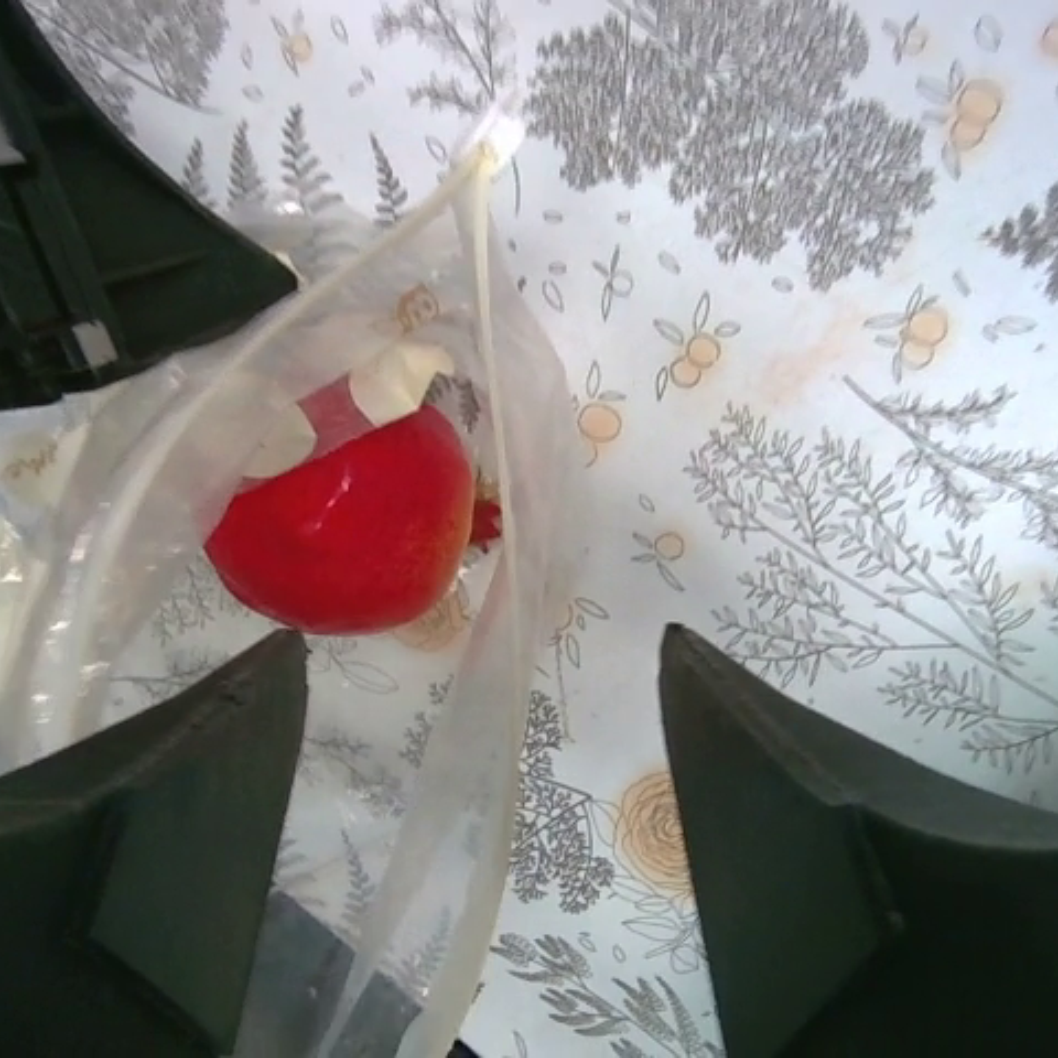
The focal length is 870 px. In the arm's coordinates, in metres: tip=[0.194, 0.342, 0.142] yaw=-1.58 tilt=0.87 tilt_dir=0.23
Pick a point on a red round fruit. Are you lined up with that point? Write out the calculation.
Red round fruit: pixel (344, 545)
Spot straight below the gripper: (593, 586)
Offset right in the image ~ -0.050 m
Offset up in the image ~ 0.016 m
Image right, in the arm's axes = (cos(yaw), sin(yaw)) = (cos(-1.58), sin(-1.58)) = (-0.009, -1.000)
Image up, in the arm's axes = (-sin(yaw), cos(yaw)) = (1.000, -0.009)
Move = offset right * image right + offset up * image up = -0.050 * (-0.009, -1.000) + 0.016 * (1.000, -0.009) = (0.016, 0.050) m
Goal = tip + move = (0.194, 0.342) + (0.016, 0.050) = (0.210, 0.392) m
Distance to move = sqrt(0.016**2 + 0.050**2) = 0.052 m
Lined up (within 0.02 m)? 0.052 >= 0.02, so no
